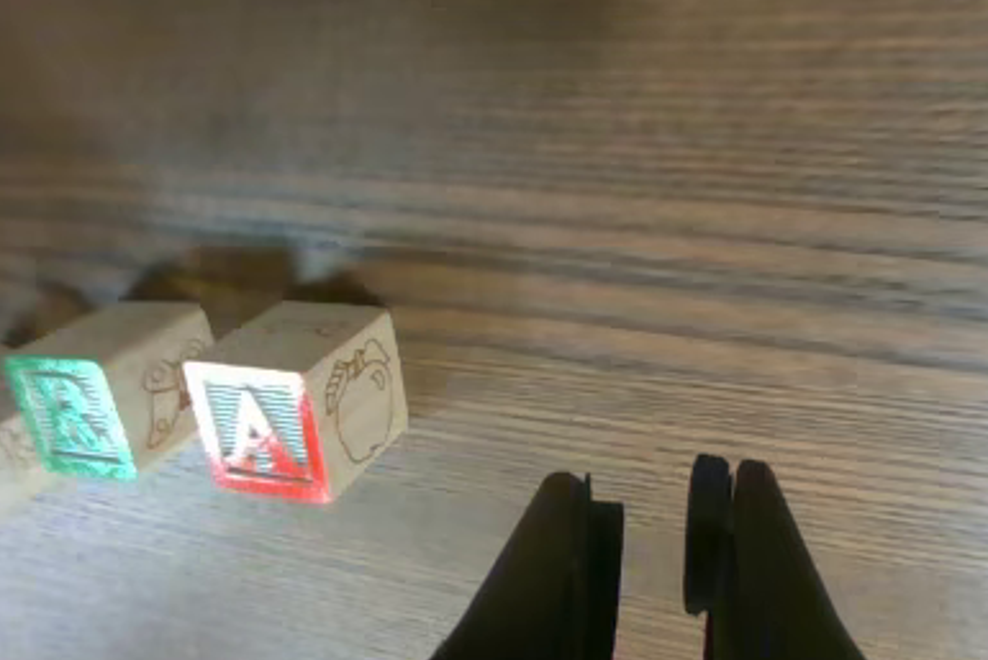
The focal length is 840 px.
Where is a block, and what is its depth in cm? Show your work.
Position in the image: (293, 383)
Endpoints: (200, 422), (402, 385)
Apparent size = √((402 - 200)² + (422 - 385)²) = 205 px
Real size ≈ 4.1 cm
Depth = focal length · real size / apparent size = 840 · 4.1 / 205 = 16.8 cm
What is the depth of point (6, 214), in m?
0.215
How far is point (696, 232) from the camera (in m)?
0.155
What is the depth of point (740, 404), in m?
0.163
